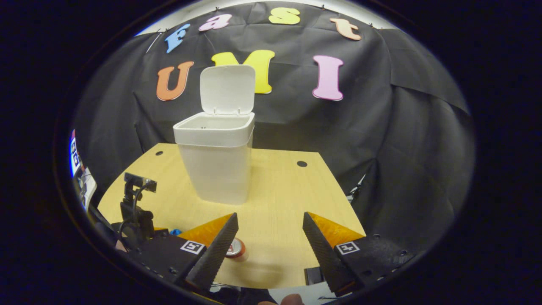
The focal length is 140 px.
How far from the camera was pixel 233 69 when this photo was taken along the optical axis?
32.2 centimetres

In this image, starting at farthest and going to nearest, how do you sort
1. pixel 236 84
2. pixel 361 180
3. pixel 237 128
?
pixel 361 180 → pixel 236 84 → pixel 237 128

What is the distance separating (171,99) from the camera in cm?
59.7

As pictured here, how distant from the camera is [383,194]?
0.59 m

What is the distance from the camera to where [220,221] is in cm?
11.9

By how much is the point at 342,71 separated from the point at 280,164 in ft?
2.14

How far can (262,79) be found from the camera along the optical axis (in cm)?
57.6

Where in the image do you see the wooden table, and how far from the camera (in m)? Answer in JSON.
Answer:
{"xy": [288, 190], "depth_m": 0.501}

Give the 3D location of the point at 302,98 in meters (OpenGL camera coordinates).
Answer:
(0.155, 0.334, -0.609)

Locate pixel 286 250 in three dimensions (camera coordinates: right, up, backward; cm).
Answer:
(3.9, -28.7, -28.0)

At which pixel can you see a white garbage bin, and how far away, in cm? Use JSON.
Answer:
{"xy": [218, 165], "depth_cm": 32.2}

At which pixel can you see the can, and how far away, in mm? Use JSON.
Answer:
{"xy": [236, 250], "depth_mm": 214}

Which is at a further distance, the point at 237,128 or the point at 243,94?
the point at 243,94

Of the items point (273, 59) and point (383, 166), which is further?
point (383, 166)

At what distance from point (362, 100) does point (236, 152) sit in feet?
2.34

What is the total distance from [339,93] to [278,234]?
28.96 inches

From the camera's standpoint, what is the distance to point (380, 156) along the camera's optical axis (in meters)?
0.64

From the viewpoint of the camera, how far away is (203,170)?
1.080ft

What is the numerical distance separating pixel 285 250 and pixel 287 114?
2.162ft

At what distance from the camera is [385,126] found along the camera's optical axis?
1.905ft
